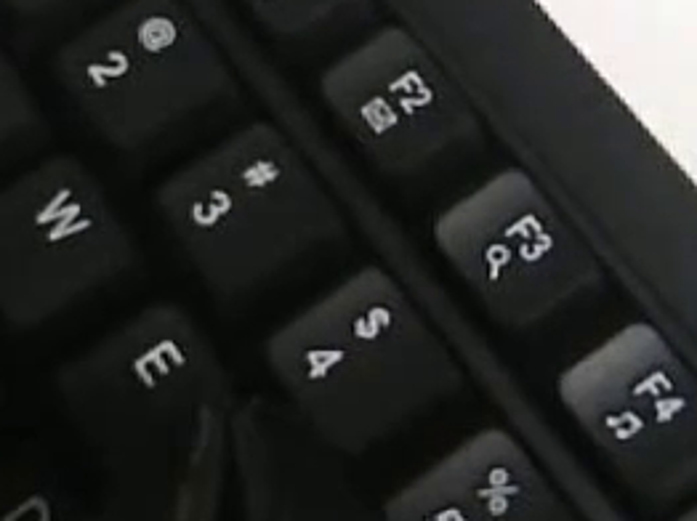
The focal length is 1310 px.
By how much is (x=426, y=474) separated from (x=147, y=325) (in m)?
0.030

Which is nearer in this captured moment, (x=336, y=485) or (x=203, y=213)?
(x=336, y=485)

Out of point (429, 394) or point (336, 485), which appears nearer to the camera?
point (336, 485)

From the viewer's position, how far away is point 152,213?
0.132 meters

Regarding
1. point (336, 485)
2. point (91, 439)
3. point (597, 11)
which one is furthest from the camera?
point (597, 11)

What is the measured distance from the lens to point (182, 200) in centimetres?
13.2

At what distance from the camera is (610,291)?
0.132 meters

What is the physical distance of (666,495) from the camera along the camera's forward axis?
0.417 ft

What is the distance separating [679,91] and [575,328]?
0.043 meters

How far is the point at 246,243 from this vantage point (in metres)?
0.131

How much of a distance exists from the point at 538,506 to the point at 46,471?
0.047 meters

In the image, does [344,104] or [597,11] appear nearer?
[344,104]

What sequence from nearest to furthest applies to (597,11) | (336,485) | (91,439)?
1. (336,485)
2. (91,439)
3. (597,11)

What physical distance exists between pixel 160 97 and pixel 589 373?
0.051 metres

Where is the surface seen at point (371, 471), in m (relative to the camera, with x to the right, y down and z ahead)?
(0.002, 0.020, 0.126)

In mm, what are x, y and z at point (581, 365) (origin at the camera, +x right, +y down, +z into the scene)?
(22, 10, 129)

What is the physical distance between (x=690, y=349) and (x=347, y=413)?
0.034 metres

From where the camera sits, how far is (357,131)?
13.4 centimetres

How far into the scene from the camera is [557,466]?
128mm

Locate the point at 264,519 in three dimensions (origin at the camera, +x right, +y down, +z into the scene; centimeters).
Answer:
(-0.6, 1.8, 9.4)

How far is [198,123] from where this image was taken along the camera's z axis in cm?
13.4

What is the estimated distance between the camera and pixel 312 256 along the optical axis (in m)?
0.131
